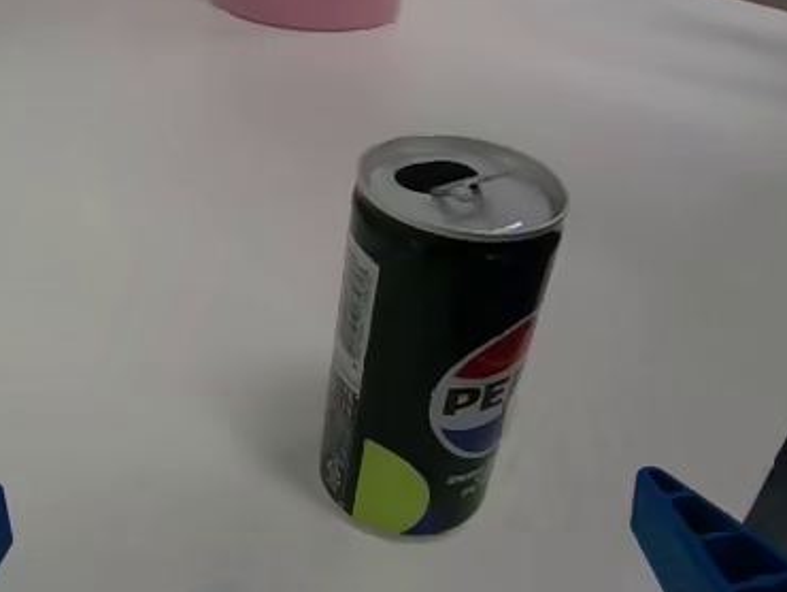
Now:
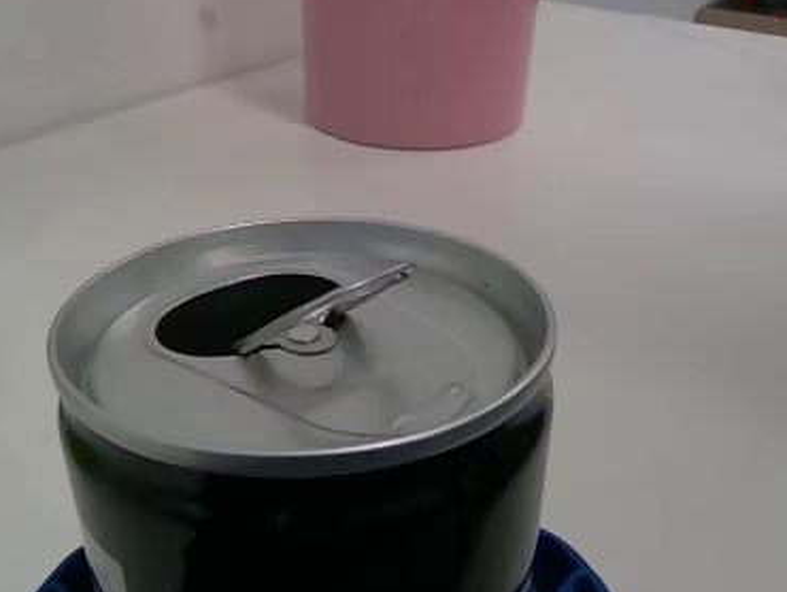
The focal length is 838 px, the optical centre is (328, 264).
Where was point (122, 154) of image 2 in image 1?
[47, 12]
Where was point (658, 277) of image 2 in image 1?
[466, 136]
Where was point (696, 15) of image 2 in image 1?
out of view
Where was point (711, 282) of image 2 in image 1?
[506, 142]
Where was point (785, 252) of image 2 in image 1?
[572, 128]
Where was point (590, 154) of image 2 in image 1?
[447, 49]
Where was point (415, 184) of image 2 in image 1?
[295, 57]
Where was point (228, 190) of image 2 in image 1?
[136, 47]
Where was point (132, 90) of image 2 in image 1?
out of view
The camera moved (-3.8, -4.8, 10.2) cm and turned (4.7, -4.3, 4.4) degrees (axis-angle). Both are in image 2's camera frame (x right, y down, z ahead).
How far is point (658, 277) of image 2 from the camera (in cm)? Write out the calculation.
Same point in image 1: (466, 136)
Lens distortion: small
Corrected for the turn = (466, 136) rotated by (-4.7, 4.3, -4.4) degrees = (522, 192)
Disparity in x = 522 - 658 = -136 px
Pixels from centre = 522 - 328 = 194 px
Depth = (focal length * move right - pixels from centre * move ahead) / disparity = (838 * (-3.8) - 194 * 10.2) / (-136) = (-3184.4 - 1978.8) / (-136) = -5163.2 / (-136) = 38.0 cm
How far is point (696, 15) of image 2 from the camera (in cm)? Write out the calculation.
Same point in image 1: out of view, so can't triangulate
Estimated depth ≈ 137.8 cm
